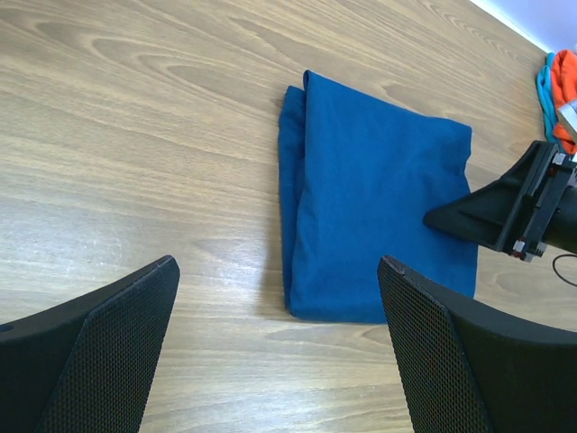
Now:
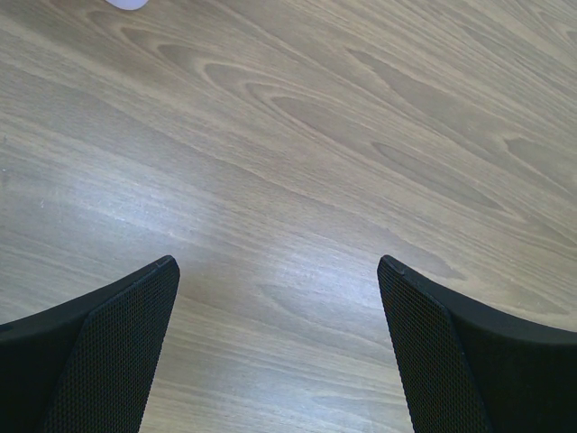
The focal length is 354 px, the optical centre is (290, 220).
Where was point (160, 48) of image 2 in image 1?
[38, 26]
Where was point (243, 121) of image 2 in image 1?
[144, 91]
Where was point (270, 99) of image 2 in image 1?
[166, 69]
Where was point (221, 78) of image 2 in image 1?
[112, 52]
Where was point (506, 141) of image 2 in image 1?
[384, 87]
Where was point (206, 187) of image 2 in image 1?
[119, 157]
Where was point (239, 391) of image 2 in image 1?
[195, 344]
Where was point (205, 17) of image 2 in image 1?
out of view
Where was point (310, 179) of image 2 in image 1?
[220, 138]
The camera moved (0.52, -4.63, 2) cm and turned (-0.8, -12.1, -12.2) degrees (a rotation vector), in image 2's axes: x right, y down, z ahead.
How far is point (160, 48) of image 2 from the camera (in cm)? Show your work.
Match in image 1: (38, 26)
Lens distortion: small
Corrected for the turn = (38, 26) rotated by (0.8, 12.1, 12.2) degrees = (176, 3)
Disparity in y = 3 - 48 = -45 px
Pixels from centre = 3 - 220 = -217 px
Depth = (focal length * move down - pixels from centre * move ahead) / disparity = (354 * (-4.63) - (-217) * 2) / (-45) = (-1639.02 - (-434)) / (-45) = -1205.02 / (-45) = 26.8 cm
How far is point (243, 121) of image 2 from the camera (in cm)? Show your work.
Match in image 1: (144, 91)
Lens distortion: small
Corrected for the turn = (144, 91) rotated by (0.8, 12.1, 12.2) degrees = (253, 73)
Disparity in y = 73 - 121 = -48 px
Pixels from centre = 73 - 220 = -147 px
Depth = (focal length * move down - pixels from centre * move ahead) / disparity = (354 * (-4.63) - (-147) * 2) / (-48) = (-1639.02 - (-294)) / (-48) = -1345.02 / (-48) = 28.0 cm
